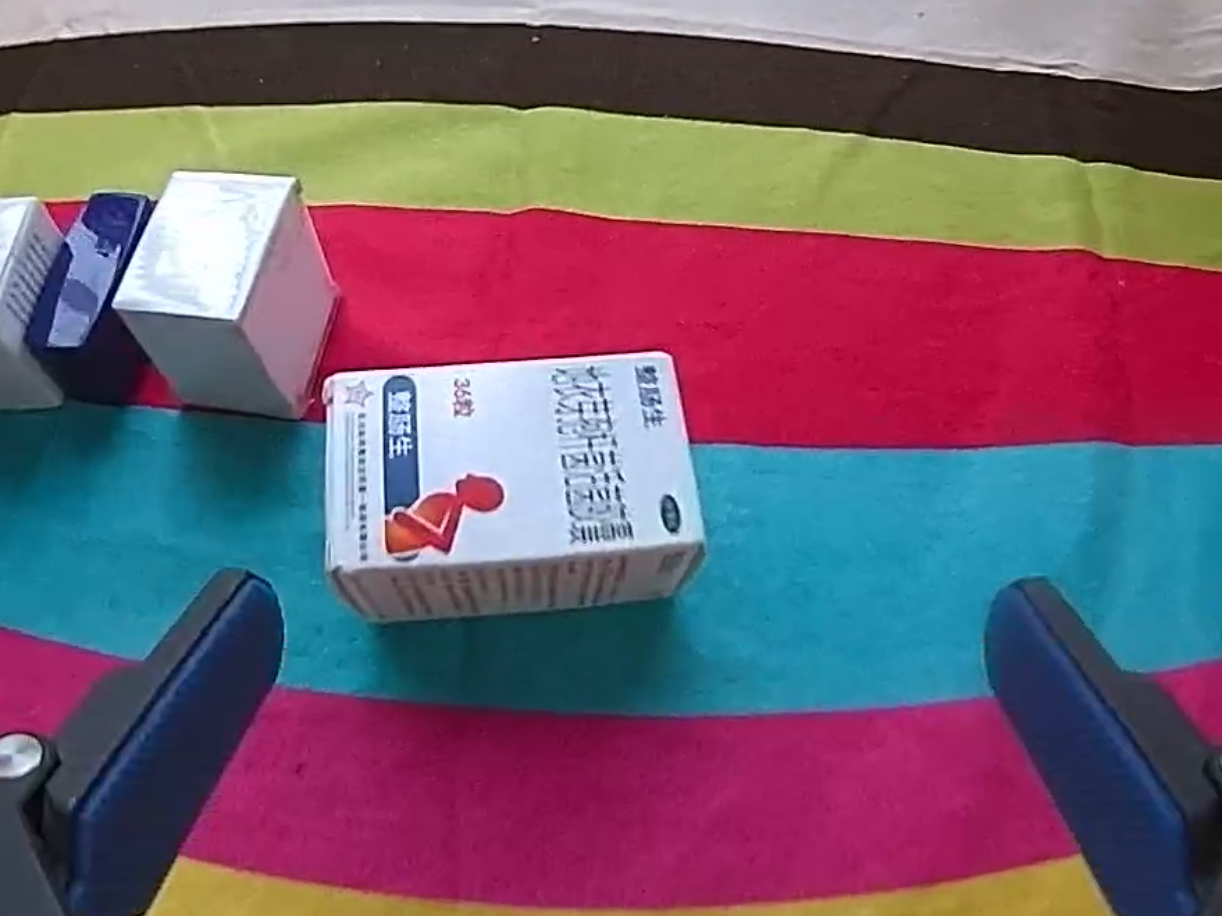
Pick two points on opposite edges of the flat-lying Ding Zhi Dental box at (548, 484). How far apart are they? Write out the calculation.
Real size ≈ 6.6 cm
Edges: (326, 500), (692, 474)
Size in the image = √((692 − 326)² + (500 − 474)²) = 367 px
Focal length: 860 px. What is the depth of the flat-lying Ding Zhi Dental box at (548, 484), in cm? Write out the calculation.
Depth = focal length × real size / size in the image = 860 × 6.6 / 367 = 15.5 cm
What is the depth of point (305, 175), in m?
0.235
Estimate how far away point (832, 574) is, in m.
0.184
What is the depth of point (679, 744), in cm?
16.1
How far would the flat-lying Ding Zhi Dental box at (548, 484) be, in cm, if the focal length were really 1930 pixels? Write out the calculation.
Depth = focal length × real size / size in the image = 1930 × 6.6 / 367 = 34.7 cm
